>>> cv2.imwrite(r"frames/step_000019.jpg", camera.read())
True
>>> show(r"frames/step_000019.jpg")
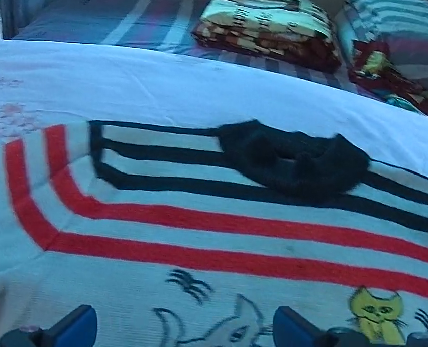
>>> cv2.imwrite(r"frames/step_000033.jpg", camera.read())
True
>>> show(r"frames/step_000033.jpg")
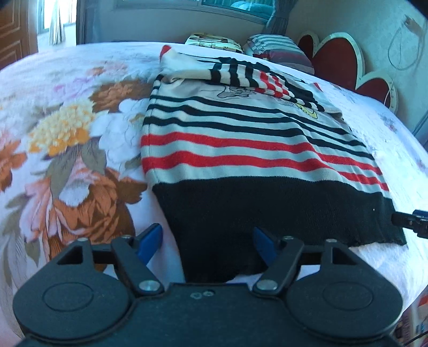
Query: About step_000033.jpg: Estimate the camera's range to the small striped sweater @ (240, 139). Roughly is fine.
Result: Close to 10 inches.
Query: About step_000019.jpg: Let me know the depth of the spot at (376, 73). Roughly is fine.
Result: About 47 inches from the camera.
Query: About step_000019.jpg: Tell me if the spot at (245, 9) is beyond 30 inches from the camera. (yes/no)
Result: yes
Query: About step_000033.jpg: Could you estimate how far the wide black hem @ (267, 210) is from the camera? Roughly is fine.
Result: I'd say 7 inches.
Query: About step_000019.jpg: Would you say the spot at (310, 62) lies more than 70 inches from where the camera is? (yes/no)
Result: no
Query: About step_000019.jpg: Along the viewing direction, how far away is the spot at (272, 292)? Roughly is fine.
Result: Close to 9 inches.
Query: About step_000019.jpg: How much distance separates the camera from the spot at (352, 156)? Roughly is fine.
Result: It's 15 inches away.
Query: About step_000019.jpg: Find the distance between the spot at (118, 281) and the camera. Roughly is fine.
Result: Maybe 9 inches.
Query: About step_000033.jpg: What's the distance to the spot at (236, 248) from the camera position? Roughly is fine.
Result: Maybe 6 inches.
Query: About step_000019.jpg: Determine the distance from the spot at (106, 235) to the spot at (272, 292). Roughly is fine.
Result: It's about 5 inches.
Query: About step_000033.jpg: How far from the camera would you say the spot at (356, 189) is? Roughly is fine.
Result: Estimated at 9 inches.
